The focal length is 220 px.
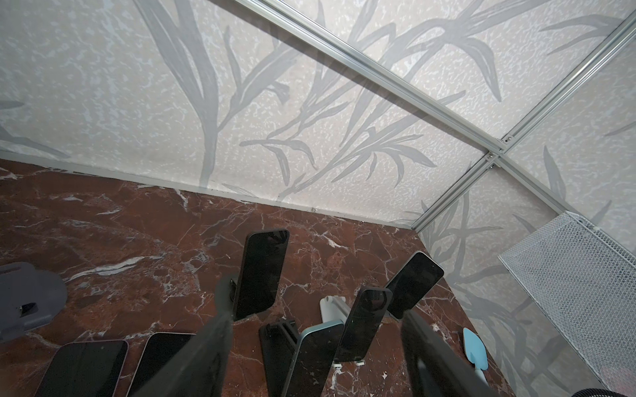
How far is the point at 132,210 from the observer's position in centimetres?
43.0

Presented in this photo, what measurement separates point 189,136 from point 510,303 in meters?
0.956

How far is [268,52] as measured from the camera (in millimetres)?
414

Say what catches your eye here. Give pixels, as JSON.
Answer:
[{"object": "dark stand", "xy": [234, 285]}]

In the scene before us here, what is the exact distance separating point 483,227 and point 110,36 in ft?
3.344

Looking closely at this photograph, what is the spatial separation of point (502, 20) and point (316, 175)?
0.520 metres

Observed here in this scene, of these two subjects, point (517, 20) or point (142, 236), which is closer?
point (142, 236)

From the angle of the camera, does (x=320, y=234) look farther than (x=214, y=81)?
Yes

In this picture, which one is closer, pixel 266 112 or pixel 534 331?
pixel 266 112

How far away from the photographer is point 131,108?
419 millimetres

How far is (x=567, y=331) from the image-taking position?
499 mm

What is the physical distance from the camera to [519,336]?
627mm

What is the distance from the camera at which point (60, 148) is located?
432 mm

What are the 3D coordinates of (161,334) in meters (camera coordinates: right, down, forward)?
(-0.225, 0.185, 0.322)

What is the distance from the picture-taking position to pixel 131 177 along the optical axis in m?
0.476

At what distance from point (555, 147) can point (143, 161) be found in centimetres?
105.7

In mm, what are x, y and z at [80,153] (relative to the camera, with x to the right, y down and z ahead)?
(-475, -83, 448)

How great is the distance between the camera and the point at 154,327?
0.331 metres
